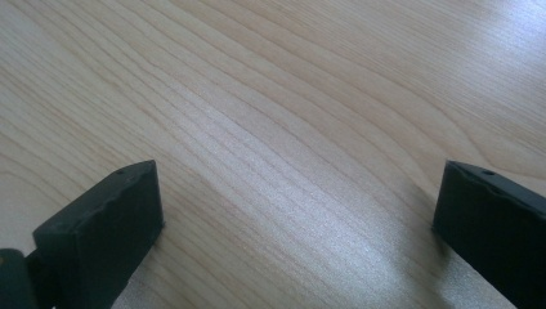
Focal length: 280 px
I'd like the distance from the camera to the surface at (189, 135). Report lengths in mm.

111 mm.

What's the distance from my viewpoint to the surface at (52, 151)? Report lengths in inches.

4.3 in.

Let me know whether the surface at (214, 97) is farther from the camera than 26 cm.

No.

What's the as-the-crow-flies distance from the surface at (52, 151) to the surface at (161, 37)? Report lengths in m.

0.070 m.

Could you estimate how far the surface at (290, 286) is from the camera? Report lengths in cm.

8.8 cm.

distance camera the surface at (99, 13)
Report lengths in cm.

14.4 cm.

